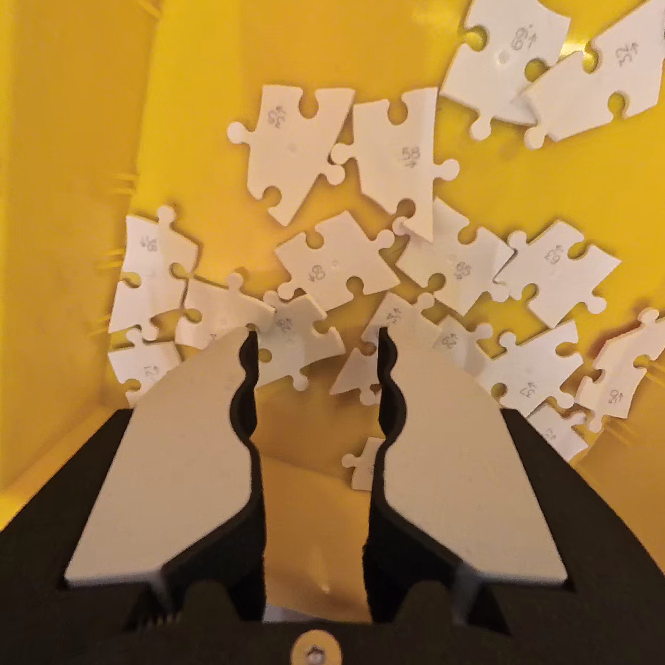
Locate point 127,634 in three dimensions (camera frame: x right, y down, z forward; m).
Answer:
(-0.025, 0.036, 0.048)

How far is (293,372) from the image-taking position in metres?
0.151

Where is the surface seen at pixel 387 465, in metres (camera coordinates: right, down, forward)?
(0.010, 0.025, 0.077)

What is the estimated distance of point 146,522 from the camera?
0.216ft

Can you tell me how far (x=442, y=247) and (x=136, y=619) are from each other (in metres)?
0.120

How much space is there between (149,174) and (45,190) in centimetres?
3.7

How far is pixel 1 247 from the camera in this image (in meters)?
0.093

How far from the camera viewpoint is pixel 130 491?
0.232 feet

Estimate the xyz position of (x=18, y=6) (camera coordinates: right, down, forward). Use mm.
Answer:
(-57, -59, 81)

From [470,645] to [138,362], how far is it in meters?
0.137

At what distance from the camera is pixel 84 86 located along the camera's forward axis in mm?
103

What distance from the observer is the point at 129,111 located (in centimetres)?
12.1

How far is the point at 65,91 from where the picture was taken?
97 mm

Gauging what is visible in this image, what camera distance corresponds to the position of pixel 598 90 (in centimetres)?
12.0

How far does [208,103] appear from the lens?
0.126m
